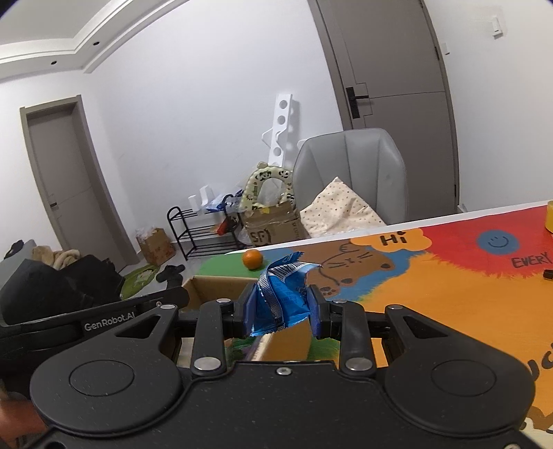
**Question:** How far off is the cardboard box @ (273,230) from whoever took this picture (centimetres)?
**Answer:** 185

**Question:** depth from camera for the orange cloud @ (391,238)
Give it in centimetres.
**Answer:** 49

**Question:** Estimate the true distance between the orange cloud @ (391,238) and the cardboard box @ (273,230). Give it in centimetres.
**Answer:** 139

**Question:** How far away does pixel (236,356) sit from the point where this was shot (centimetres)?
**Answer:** 26

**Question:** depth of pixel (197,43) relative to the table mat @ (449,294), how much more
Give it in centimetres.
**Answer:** 133

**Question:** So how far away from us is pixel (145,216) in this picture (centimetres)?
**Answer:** 249

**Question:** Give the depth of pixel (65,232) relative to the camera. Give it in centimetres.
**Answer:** 184

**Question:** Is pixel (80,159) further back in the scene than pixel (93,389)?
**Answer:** Yes.

